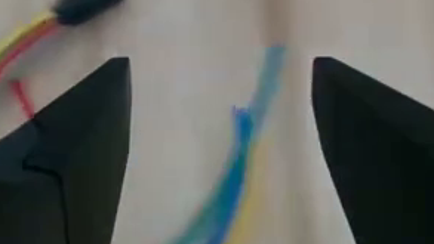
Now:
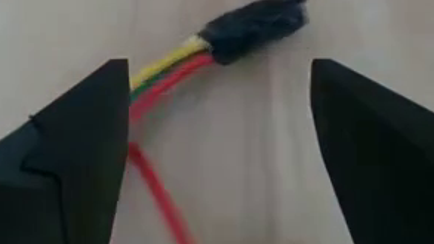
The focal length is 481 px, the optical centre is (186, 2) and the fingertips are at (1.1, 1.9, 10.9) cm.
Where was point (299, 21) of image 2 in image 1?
out of view
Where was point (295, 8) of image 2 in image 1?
out of view
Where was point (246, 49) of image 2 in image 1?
[86, 14]
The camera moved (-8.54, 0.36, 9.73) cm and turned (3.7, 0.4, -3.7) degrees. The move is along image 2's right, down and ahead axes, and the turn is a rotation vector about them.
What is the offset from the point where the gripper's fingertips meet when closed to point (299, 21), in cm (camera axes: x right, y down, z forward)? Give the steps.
In image 1: out of view, so can't triangulate
Estimated depth ≈ 18.9 cm
Right of the camera = (x - centre x) * depth / focal length = (299 - 186) * 18.9 / 481 = 4.4 cm
Down from the camera = (y - centre y) * depth / focal length = (21 - 2) * 18.9 / 481 = 0.7 cm
Offset = (right, down, depth) - fingertips = (4.4, 0.7, 18.9) - (1.1, 1.9, 10.9) = (3.3, -1.2, 8.0) cm
If I closed now, would that point be between the fingertips? no
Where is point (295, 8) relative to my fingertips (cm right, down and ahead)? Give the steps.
In image 1: out of view, so can't triangulate
Estimated depth ≈ 19.0 cm
Right of the camera = (x - centre x) * depth / focal length = (295 - 186) * 19.0 / 481 = 4.3 cm
Down from the camera = (y - centre y) * depth / focal length = (8 - 2) * 19.0 / 481 = 0.2 cm
Offset = (right, down, depth) - fingertips = (4.3, 0.2, 19.0) - (1.1, 1.9, 10.9) = (3.2, -1.7, 8.1) cm
If I closed now, would that point be between the fingertips? no
